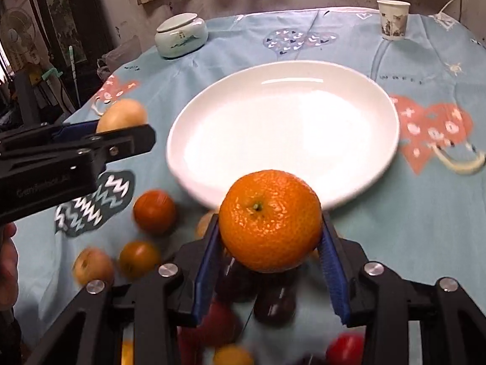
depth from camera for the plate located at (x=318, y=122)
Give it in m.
Depth: 0.302 m.
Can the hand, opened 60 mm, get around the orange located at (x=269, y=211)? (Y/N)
Y.
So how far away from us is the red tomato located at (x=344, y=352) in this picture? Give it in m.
Its depth is about 0.120 m.
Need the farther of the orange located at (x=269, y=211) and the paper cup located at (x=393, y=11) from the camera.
That's the paper cup.
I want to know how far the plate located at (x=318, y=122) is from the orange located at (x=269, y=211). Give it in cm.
roughly 22.2 cm
